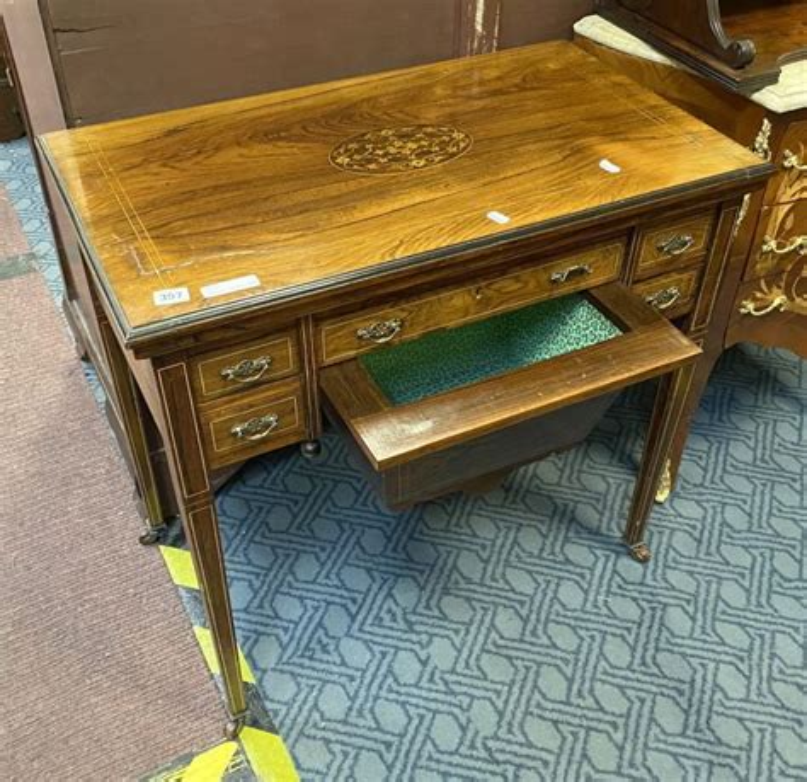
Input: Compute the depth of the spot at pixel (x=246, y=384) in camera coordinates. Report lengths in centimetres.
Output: About 173.9 cm.
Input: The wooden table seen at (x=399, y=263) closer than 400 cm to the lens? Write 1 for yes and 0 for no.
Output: 1
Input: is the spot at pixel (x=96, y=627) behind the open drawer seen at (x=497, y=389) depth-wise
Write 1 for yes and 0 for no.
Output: 1
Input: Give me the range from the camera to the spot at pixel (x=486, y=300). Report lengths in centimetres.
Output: Its depth is about 184.7 cm.
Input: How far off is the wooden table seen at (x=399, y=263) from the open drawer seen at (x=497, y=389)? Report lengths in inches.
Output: approx 7.7 in
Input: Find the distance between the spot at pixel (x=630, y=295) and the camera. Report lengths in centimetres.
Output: Depth: 193.4 cm.
